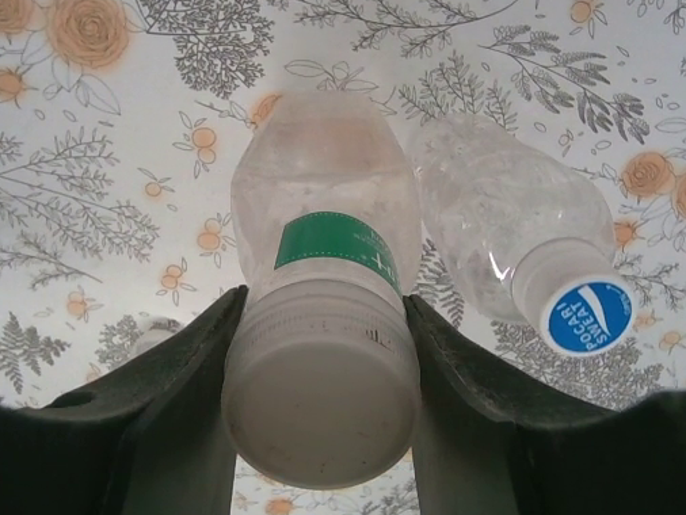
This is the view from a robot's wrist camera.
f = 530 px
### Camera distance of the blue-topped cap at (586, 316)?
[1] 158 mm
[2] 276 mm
[1]

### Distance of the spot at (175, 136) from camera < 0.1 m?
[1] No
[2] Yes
[1]

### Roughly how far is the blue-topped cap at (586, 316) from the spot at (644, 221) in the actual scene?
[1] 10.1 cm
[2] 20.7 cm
[2]

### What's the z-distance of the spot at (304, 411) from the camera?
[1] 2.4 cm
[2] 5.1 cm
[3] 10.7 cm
[3]

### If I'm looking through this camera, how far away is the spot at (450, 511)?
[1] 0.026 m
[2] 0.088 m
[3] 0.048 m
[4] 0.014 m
[2]

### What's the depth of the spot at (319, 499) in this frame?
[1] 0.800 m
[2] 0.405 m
[2]

